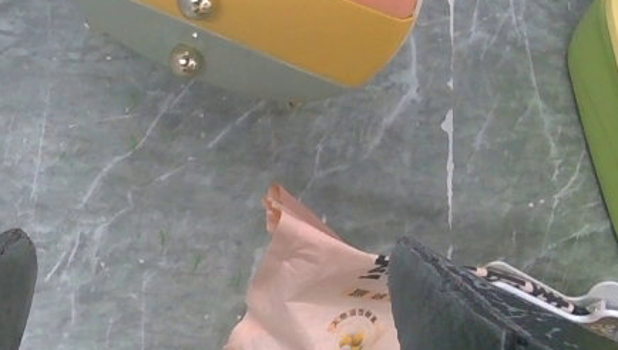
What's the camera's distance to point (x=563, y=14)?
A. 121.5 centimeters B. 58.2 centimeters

B

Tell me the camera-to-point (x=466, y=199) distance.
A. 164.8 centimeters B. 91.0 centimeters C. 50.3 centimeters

C

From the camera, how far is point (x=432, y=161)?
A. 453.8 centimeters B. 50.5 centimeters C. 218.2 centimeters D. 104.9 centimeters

B

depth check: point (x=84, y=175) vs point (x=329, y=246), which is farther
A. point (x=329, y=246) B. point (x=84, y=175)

B

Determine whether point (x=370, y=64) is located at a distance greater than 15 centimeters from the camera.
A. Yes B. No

A

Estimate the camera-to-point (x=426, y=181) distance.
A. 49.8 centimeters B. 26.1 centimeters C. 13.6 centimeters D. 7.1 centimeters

A

